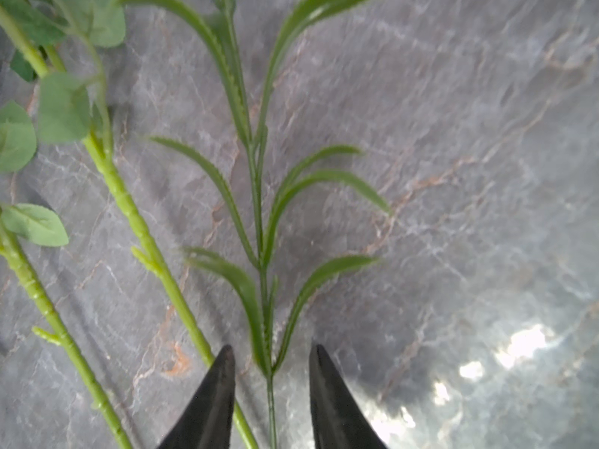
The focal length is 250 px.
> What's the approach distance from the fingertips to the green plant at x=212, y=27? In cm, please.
About 5.5 centimeters, forward only.
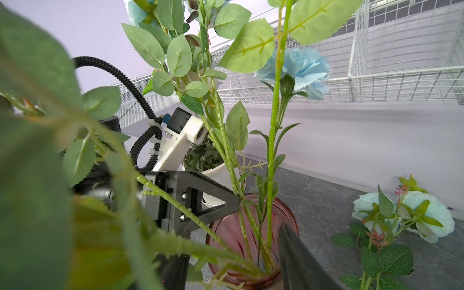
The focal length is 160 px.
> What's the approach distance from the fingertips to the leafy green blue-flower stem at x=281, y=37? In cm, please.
About 8.1 centimeters, forward only.
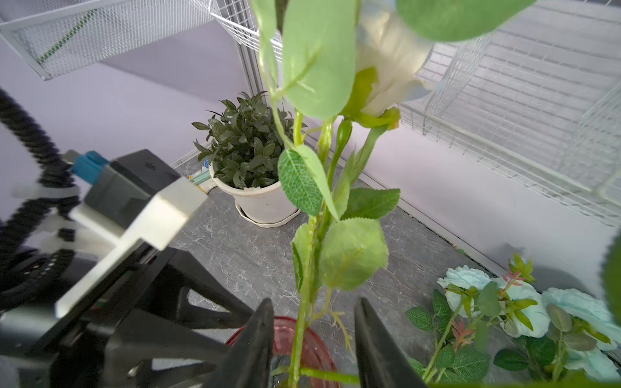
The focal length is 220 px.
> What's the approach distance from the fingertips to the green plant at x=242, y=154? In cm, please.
About 29.1 centimeters, forward only.
